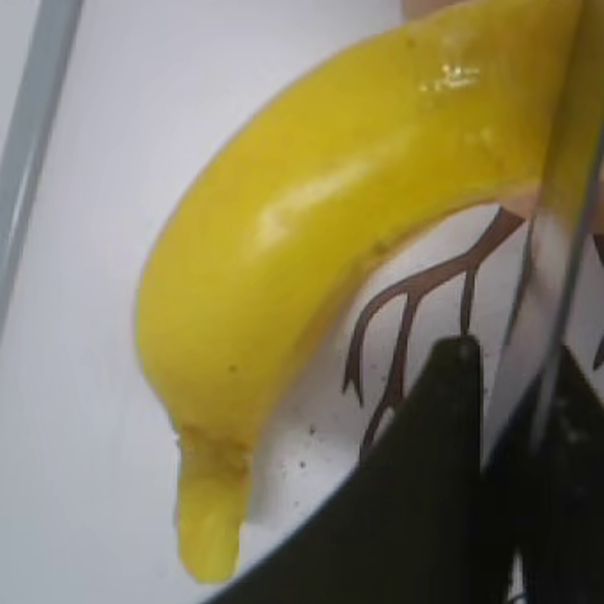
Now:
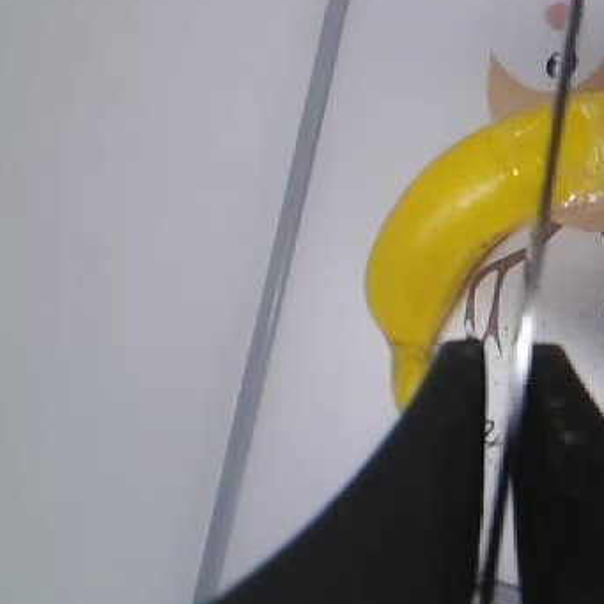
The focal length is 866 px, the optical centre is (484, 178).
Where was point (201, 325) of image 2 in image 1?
out of view
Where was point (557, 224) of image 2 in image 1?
[517, 217]
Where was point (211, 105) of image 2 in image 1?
out of view
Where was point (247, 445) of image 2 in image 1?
on the gripper
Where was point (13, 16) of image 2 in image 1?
out of view
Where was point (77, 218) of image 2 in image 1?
out of view
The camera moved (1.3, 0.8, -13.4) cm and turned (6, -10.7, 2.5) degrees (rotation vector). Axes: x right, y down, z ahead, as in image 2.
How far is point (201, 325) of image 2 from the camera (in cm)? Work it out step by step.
Same point in image 1: out of view, so can't triangulate
Estimated depth: about 32.2 cm
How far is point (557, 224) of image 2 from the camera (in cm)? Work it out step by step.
Same point in image 1: (517, 217)
Lens distortion: small
With the camera's turn undone = (517, 217) rotated by (-6, 10.7, -2.5) degrees = (687, 306)
Parallax in x = 687 - 557 = 130 px
Pixels from centre = 687 - 484 = 203 px
Depth = (focal length * move right - pixels from centre * move ahead) / parallax = (866 * 1.3 - 203 * (-13.4)) / 130 = (1125.8 - (-2720.2)) / 130 = 3846 / 130 = 29.6 cm
